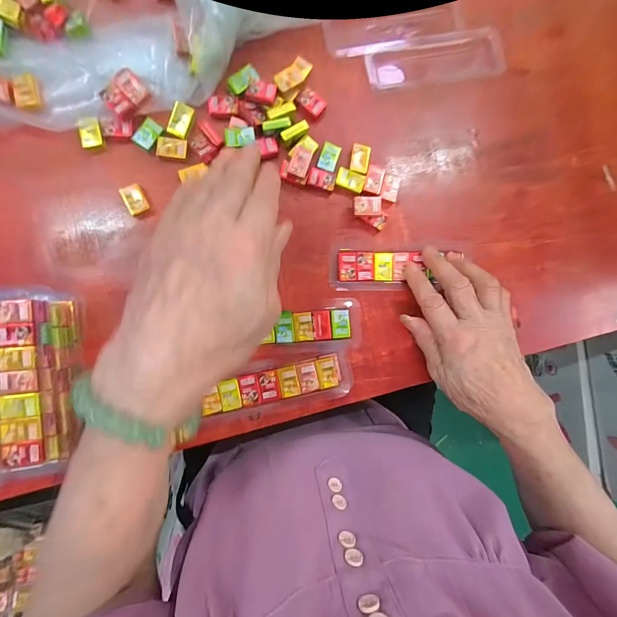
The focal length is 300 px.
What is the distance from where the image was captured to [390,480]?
0.886ft

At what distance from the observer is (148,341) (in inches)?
5.45

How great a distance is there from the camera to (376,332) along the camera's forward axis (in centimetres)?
28.9

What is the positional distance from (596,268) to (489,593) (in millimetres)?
315

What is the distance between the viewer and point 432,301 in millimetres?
260

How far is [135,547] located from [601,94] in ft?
1.853

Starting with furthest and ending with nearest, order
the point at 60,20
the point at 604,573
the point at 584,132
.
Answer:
the point at 584,132, the point at 60,20, the point at 604,573

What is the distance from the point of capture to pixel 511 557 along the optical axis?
21.3cm

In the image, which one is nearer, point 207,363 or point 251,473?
point 207,363

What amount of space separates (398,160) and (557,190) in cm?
17.4

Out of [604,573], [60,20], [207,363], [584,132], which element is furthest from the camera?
[584,132]

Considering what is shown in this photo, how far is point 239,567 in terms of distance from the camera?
0.205 meters

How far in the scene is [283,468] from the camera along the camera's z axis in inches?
10.68

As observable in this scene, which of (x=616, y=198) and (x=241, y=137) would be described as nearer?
(x=241, y=137)

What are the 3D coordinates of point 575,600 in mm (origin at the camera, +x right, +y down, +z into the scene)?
(179, 195, 201)

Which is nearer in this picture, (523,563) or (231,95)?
(523,563)

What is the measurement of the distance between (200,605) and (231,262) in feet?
0.697

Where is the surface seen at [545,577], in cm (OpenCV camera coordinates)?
(17.3, 19.7, 22.1)

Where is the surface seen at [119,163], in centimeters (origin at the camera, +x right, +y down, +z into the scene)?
(-16.8, -12.9, 26.8)

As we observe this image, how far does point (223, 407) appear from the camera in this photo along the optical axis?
10.07 inches

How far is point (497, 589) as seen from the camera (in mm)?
193

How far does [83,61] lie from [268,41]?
6.24 inches

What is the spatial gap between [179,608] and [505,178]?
0.439 metres
